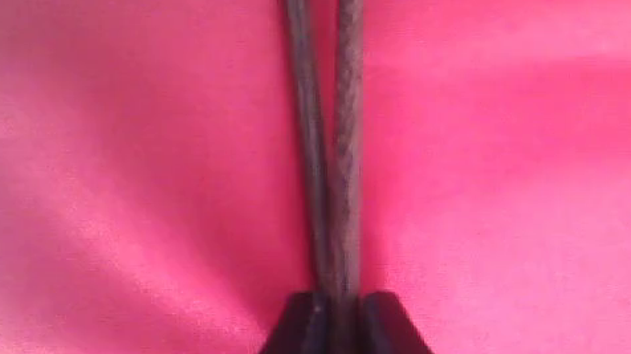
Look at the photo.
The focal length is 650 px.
If I want the fingers aimed exactly at the red cloth located at x=564, y=173, how do I shift them without going forward in inches? Answer: right by 2, up by 1
